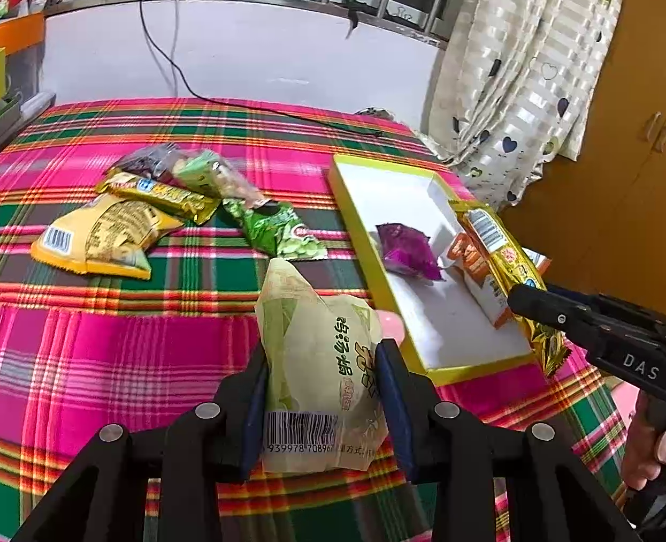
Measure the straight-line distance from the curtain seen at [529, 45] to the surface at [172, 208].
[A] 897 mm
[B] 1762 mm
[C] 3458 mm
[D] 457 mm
A

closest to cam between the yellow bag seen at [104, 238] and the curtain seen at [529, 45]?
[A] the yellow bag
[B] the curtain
A

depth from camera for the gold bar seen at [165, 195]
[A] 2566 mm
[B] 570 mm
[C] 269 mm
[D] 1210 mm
C

